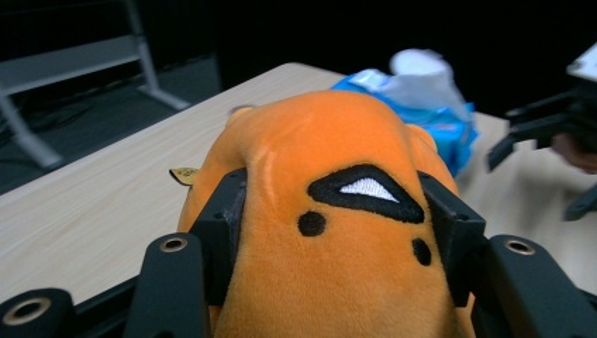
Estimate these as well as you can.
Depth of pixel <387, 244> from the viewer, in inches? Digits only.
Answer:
2.9
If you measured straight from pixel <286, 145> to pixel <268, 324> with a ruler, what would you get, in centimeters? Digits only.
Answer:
4.7
